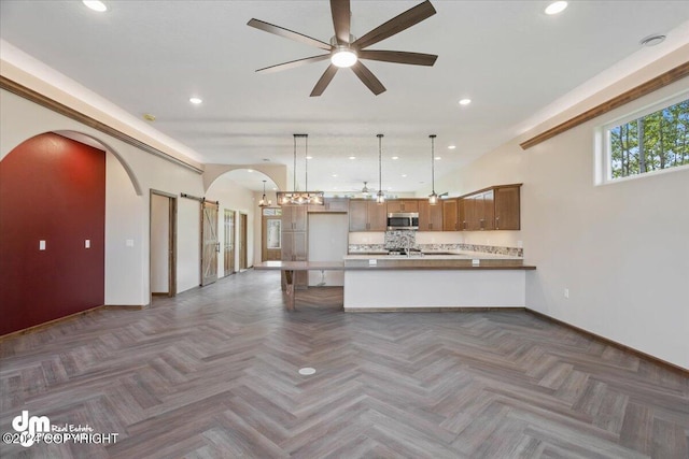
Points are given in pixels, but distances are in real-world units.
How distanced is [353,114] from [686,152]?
12.5ft

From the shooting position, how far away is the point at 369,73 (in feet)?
8.66

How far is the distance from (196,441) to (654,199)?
482cm

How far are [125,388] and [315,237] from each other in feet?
19.0

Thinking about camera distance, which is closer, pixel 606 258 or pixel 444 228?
pixel 606 258

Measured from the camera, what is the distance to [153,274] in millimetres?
6770

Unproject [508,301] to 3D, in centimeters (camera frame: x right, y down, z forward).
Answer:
(298, 131, 544)

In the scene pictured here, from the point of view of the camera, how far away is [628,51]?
304 centimetres

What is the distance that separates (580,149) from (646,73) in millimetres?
1091

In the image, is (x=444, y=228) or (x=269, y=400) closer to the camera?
(x=269, y=400)

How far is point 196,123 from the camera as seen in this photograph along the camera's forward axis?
499cm

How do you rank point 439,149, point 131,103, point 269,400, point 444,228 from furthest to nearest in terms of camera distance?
point 444,228, point 439,149, point 131,103, point 269,400

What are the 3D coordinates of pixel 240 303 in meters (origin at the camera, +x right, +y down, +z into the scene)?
(-2.07, 1.48, 5.98)

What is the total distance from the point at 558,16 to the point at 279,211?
11.0 m

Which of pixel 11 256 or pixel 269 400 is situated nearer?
pixel 269 400

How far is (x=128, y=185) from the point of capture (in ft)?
18.5

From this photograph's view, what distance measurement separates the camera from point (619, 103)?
11.7 feet

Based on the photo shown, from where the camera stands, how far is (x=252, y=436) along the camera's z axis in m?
2.06

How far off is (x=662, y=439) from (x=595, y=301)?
2.28 m

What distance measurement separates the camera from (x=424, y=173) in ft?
30.3

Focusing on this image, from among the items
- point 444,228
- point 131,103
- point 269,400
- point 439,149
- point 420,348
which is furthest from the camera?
point 444,228

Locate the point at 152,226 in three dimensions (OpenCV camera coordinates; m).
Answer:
(-4.39, -0.07, 6.86)

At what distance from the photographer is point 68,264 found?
494 centimetres
